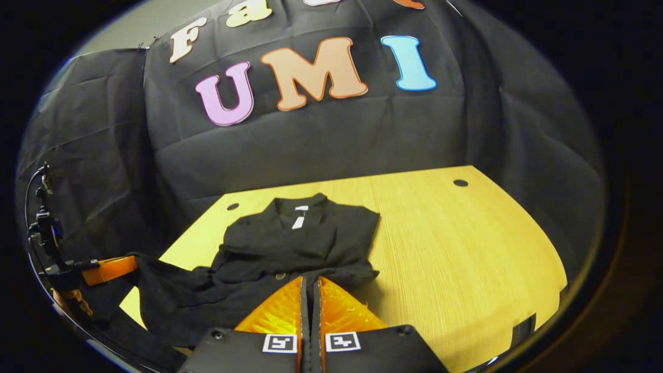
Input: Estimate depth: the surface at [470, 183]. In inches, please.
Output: Approximately 25 inches
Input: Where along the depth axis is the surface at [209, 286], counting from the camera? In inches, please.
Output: Approximately 12 inches
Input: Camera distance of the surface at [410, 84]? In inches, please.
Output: Approximately 26 inches
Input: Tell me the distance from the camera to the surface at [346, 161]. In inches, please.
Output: Approximately 32 inches
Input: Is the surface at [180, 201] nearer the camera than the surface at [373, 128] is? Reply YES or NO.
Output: NO
